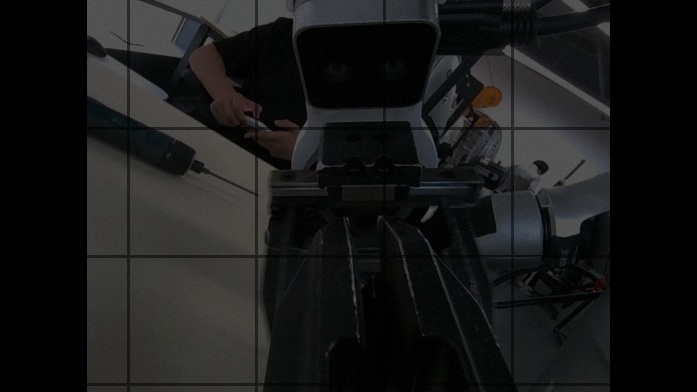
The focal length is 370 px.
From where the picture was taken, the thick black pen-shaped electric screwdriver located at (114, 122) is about 39 centimetres away.
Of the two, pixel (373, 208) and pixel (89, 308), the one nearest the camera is pixel (373, 208).
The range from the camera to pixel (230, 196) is 49 centimetres.
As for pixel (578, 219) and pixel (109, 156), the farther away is pixel (109, 156).
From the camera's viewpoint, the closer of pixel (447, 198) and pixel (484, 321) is pixel (484, 321).
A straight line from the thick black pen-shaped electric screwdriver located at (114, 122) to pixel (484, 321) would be 44 centimetres long.
